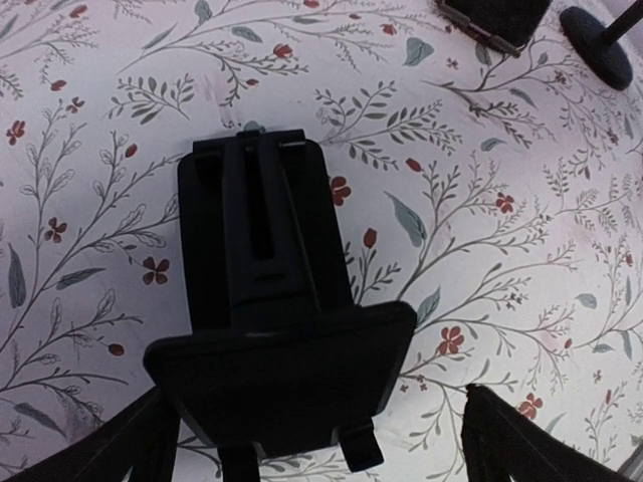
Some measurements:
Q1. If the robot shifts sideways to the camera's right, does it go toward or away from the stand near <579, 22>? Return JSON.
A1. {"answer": "toward"}

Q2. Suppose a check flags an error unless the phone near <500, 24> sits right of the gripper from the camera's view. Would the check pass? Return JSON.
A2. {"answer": "yes"}

